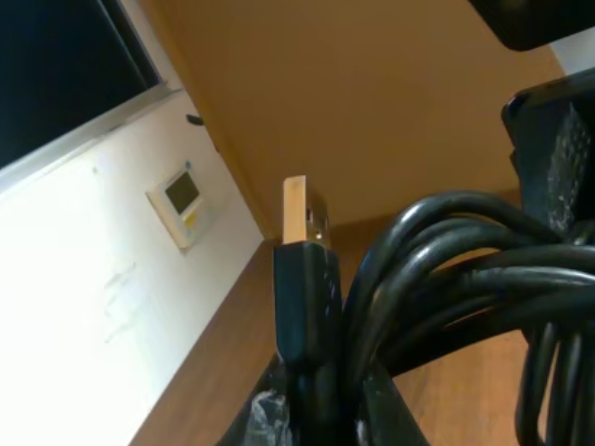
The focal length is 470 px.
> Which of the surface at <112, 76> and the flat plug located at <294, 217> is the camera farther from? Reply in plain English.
The surface at <112, 76> lies farther out.
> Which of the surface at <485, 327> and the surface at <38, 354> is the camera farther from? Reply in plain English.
The surface at <38, 354> lies farther out.
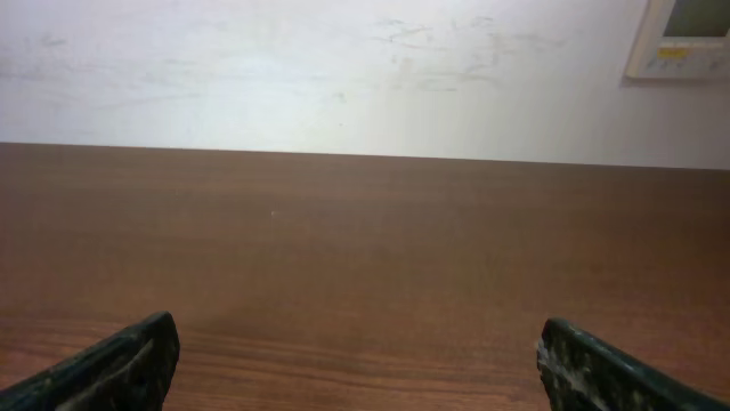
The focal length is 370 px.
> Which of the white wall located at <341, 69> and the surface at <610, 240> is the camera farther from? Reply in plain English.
The white wall located at <341, 69> lies farther out.
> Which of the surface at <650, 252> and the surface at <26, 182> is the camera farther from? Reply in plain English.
The surface at <26, 182> lies farther out.
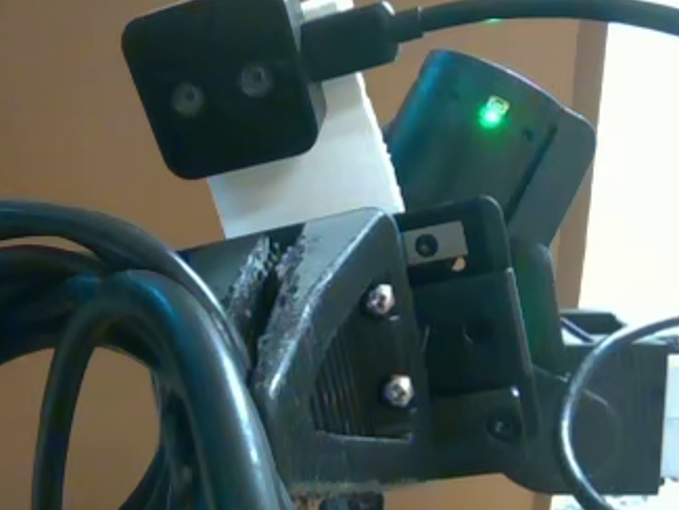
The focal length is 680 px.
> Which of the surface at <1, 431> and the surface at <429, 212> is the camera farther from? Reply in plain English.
The surface at <1, 431> lies farther out.
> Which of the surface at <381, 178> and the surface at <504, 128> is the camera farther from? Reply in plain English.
The surface at <504, 128> lies farther out.
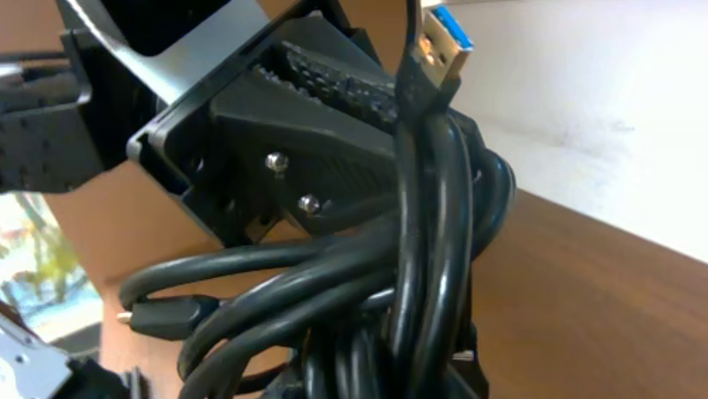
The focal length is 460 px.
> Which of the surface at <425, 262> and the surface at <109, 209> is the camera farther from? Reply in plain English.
The surface at <109, 209> lies farther out.
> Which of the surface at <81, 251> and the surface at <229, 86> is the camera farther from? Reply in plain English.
The surface at <81, 251> lies farther out.
